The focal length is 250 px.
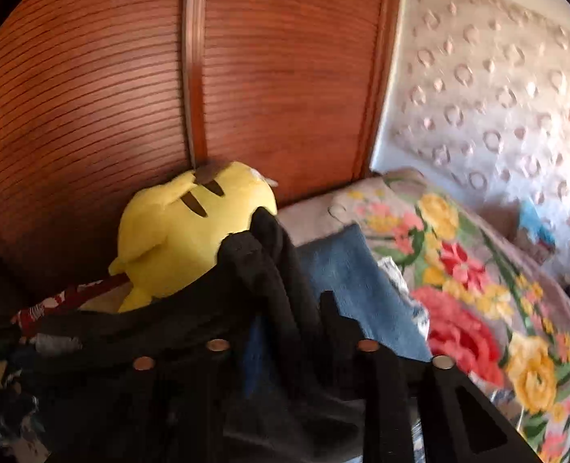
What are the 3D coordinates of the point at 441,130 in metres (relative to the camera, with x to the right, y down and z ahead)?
(1.079, -0.705, 1.381)

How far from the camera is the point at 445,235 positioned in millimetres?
752

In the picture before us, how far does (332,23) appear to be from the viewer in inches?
22.16

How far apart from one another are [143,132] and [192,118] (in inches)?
5.14

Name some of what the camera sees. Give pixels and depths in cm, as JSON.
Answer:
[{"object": "ribbed wooden wardrobe doors", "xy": [112, 93], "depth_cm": 40.5}, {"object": "floral blanket", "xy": [476, 283], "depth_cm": 60.4}]

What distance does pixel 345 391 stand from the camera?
0.068 metres

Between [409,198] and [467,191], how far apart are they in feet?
3.044

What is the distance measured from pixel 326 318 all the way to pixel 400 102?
1.978 metres

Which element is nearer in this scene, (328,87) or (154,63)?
(154,63)

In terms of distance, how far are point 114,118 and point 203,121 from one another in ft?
0.771

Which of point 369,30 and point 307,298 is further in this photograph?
point 369,30

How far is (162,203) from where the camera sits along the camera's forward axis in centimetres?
46.7

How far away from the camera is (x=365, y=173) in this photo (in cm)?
119.1

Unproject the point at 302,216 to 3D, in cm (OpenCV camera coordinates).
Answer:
(5.2, -4.5, 74.0)

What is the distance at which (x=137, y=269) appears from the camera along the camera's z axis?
0.441 metres

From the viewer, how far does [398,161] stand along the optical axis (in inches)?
70.03

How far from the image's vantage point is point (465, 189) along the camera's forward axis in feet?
4.492

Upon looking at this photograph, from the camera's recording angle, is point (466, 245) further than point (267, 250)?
Yes
